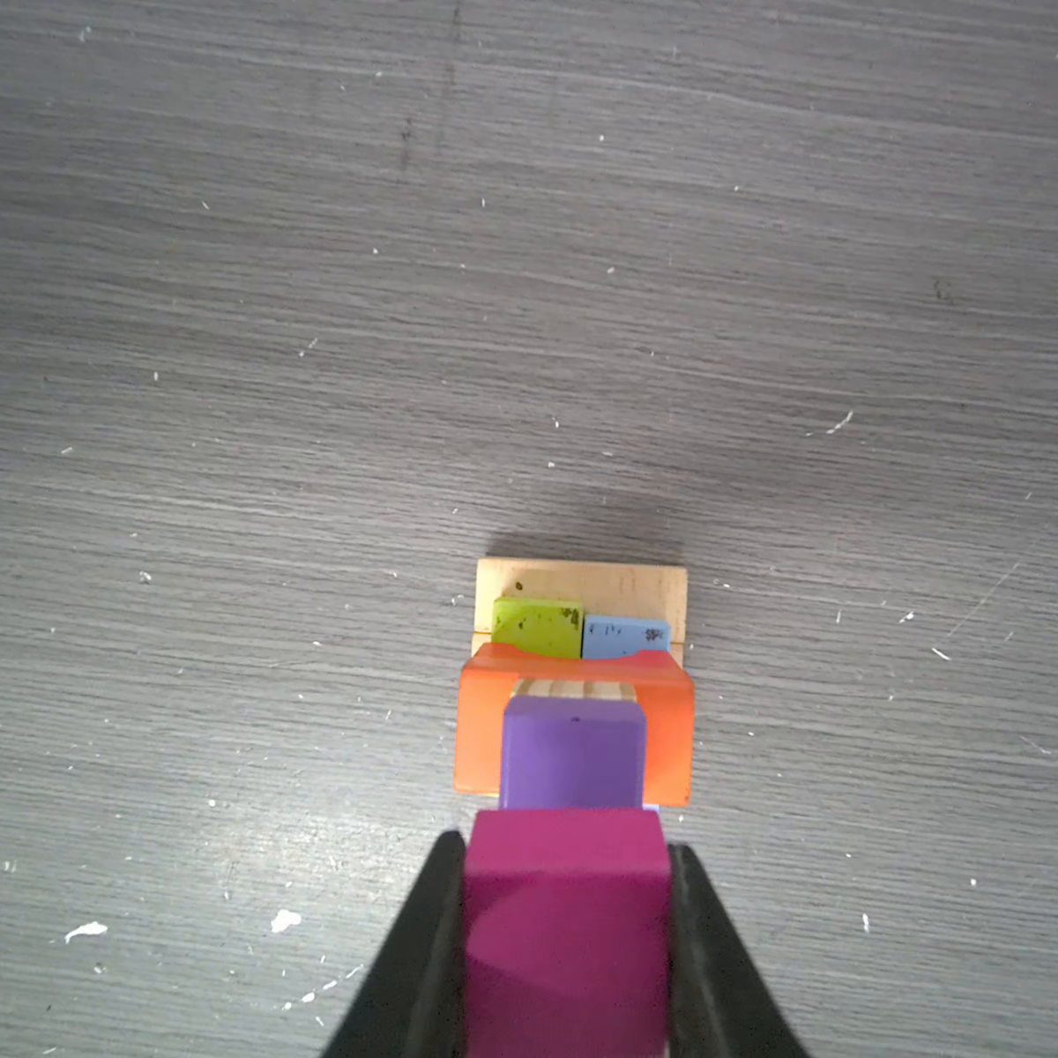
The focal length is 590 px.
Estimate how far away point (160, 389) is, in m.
0.225
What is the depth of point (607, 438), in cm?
22.2
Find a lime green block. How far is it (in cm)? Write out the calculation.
Location: (541, 626)
Edge pixels: (492, 624), (582, 631)
Size in the image = √((582 - 492)² + (631 - 624)²) = 90 px
True size ≈ 3.0 cm
Depth = focal length × true size / size in the image = 590 × 3.0 / 90 = 19.7 cm
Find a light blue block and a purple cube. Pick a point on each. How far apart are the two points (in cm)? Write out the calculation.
Light blue block: pixel (617, 637), depth ≈ 19.2 cm
Purple cube: pixel (570, 740), depth ≈ 12.0 cm
Difference across the image ≈ 1.5 cm
Depth difference = 19.2 - 12.0 = 7.2 cm
Distance = √(difference across the image² + depth difference²) = √(1.5² + 7.2²) = 7.4 cm
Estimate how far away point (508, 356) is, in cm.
22.3
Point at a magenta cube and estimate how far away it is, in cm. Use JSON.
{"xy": [564, 875], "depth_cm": 8.0}
